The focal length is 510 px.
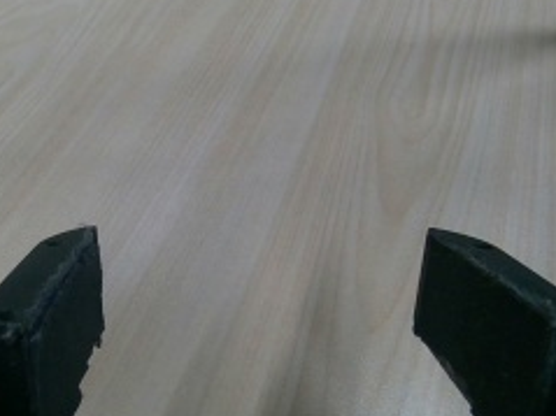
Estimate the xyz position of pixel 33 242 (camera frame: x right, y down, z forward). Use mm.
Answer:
(-78, 11, 153)

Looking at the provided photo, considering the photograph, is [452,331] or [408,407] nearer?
[452,331]

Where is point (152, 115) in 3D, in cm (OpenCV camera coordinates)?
(-4.9, -3.6, 19.5)

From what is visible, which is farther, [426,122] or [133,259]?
[426,122]

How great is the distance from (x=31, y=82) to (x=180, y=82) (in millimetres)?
61

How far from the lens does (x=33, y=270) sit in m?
0.077

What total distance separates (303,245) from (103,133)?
0.283 feet

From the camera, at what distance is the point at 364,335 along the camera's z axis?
0.489 ft

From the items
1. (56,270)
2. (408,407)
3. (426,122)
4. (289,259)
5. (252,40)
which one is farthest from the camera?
(252,40)

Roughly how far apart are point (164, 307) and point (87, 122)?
8.6cm

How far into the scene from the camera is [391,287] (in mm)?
160

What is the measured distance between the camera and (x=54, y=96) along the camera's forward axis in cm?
19.5

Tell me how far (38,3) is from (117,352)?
0.601ft

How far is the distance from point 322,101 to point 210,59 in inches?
2.06

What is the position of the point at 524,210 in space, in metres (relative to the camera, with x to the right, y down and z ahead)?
(0.085, 0.001, 0.186)

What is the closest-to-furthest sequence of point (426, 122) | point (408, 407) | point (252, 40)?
point (408, 407)
point (426, 122)
point (252, 40)

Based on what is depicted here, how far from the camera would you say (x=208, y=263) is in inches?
6.18

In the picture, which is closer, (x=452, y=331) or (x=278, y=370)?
(x=452, y=331)

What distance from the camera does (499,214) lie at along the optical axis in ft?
0.602

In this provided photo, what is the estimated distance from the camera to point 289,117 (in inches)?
7.96

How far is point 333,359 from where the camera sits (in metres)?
0.143

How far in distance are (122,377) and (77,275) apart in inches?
2.42

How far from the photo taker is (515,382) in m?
0.079
